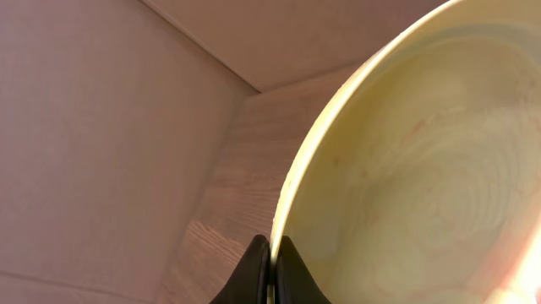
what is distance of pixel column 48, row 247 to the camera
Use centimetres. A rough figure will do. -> 57 centimetres
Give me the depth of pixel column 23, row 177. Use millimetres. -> 544 millimetres
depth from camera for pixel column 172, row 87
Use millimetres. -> 701 millimetres
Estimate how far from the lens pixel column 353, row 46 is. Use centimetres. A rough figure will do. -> 48 centimetres
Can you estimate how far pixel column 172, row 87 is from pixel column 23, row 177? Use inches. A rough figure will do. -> 14 inches
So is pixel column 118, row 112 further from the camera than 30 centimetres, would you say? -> yes
